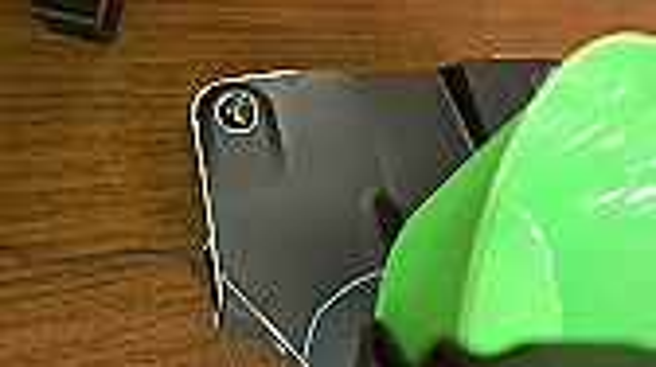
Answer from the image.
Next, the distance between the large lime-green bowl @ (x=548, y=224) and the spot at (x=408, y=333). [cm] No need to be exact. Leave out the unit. 10
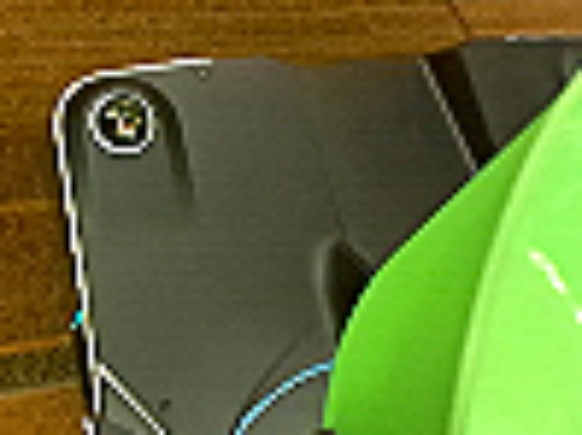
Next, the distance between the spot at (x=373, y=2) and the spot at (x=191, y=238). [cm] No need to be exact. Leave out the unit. 65
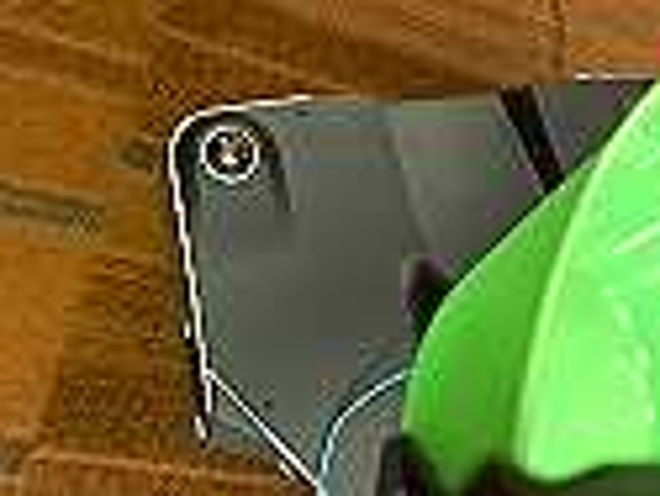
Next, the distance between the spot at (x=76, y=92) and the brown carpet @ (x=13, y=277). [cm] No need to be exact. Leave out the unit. 28
